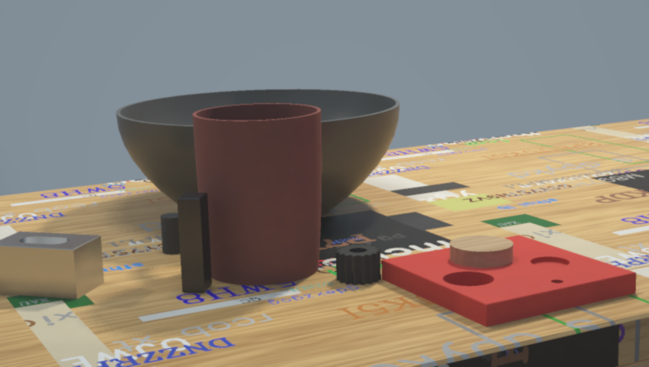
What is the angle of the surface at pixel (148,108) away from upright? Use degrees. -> 5
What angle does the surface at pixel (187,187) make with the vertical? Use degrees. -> 38
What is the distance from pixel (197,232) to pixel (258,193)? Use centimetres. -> 4.6
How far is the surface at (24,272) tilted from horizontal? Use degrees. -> 90
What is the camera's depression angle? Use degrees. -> 12
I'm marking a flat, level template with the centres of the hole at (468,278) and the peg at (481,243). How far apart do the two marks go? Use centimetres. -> 4.7
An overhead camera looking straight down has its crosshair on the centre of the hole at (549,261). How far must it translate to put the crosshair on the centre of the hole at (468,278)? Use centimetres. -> 6.6
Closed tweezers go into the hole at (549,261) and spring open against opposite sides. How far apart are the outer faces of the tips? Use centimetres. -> 2.5
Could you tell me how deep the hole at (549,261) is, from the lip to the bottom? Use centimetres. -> 0.3
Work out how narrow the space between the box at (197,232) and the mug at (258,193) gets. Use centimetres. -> 0.5
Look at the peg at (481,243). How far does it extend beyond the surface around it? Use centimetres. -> 1.1
